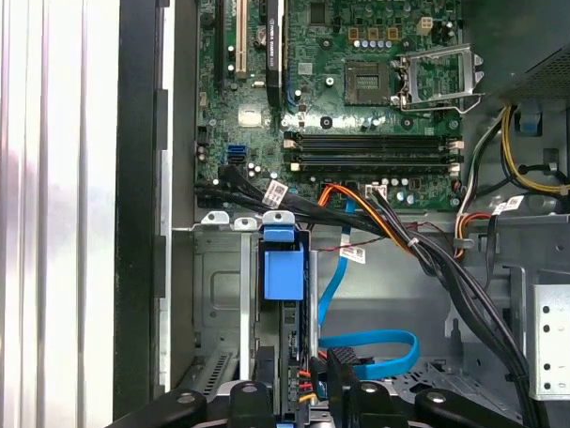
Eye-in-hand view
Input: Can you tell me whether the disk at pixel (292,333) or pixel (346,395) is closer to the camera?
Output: pixel (346,395)
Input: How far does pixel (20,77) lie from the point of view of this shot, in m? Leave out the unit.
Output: 0.367
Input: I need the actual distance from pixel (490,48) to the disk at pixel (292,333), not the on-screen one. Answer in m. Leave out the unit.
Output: 0.285
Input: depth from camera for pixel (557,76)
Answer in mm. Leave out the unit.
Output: 277
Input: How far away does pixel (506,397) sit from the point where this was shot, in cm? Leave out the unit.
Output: 27.4
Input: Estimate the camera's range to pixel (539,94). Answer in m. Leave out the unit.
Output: 0.309
